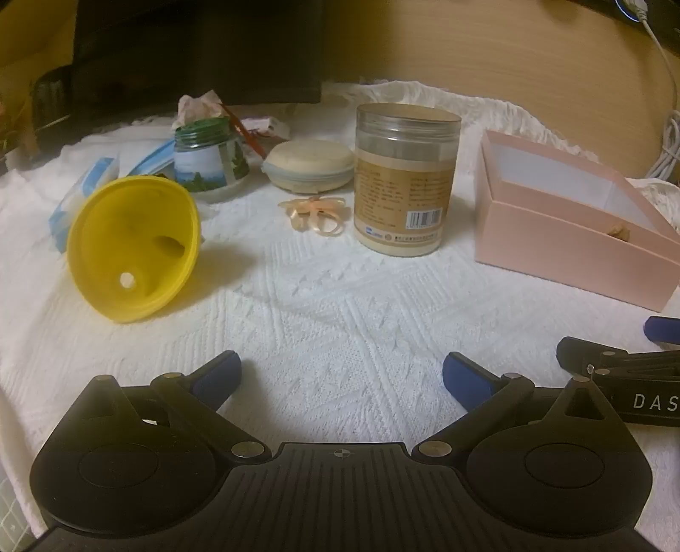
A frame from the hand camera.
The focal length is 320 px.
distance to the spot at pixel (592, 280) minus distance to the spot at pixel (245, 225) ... -3 inches
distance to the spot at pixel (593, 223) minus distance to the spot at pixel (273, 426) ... 2 inches
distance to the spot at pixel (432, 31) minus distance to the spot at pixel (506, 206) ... 6 inches
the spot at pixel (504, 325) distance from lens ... 7 inches
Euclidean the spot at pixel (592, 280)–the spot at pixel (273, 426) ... 9 inches
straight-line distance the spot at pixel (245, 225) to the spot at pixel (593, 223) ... 11 inches
